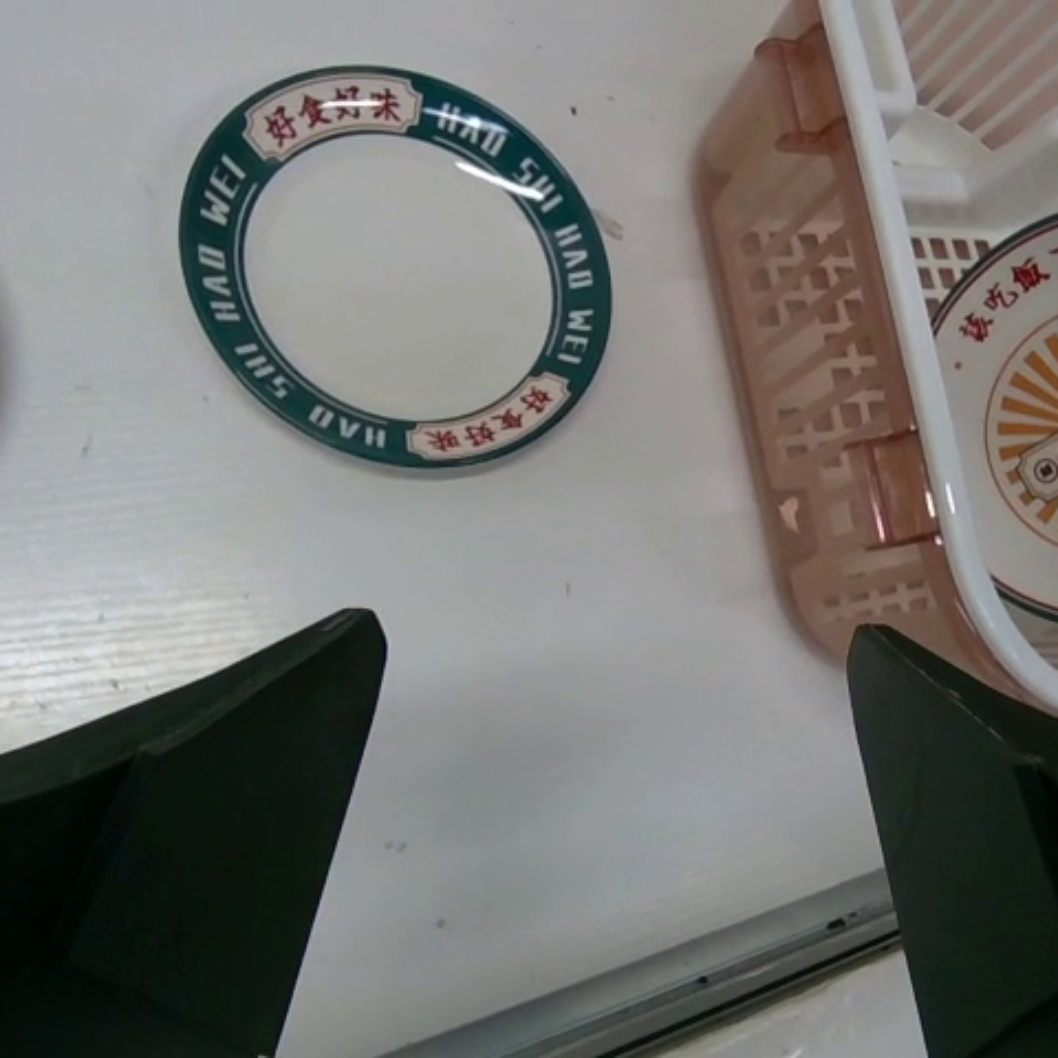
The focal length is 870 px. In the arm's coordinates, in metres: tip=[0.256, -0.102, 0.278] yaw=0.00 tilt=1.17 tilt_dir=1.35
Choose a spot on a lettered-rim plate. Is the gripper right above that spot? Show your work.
Lettered-rim plate: pixel (395, 265)
Spot straight below the gripper: (366, 697)
Error right in the picture ≈ -0.004 m
Error up in the picture ≈ 0.207 m
Picture right, in the arm's axes = (cos(yaw), sin(yaw)) = (cos(0.00), sin(0.00)) = (1.000, 0.000)
Picture up, in the arm's axes = (-sin(yaw), cos(yaw)) = (0.000, 1.000)
Move = error right · picture right + error up · picture up = -0.004 · (1.000, 0.000) + 0.207 · (0.000, 1.000) = (-0.004, 0.207) m
Target = tip + move = (0.256, -0.102) + (-0.004, 0.207) = (0.252, 0.105) m
Distance to move = √((-0.004)² + 0.207²) = 0.207 m
Lined up (within 0.02 m)? 0.207 ≥ 0.02, so no
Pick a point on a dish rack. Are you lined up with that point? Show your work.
Dish rack: pixel (790, 329)
Spot straight below the gripper: (366, 697)
Error right in the picture ≈ 0.175 m
Error up in the picture ≈ 0.180 m
Picture right, in the arm's axes = (cos(yaw), sin(yaw)) = (cos(0.00), sin(0.00)) = (1.000, 0.000)
Picture up, in the arm's axes = (-sin(yaw), cos(yaw)) = (0.000, 1.000)
Move = error right · picture right + error up · picture up = 0.175 · (1.000, 0.000) + 0.180 · (0.000, 1.000) = (0.175, 0.180) m
Target = tip + move = (0.256, -0.102) + (0.175, 0.180) = (0.431, 0.078) m
Distance to move = √(0.175² + 0.180²) = 0.251 m
Lined up (within 0.02 m)? 0.251 ≥ 0.02, so no
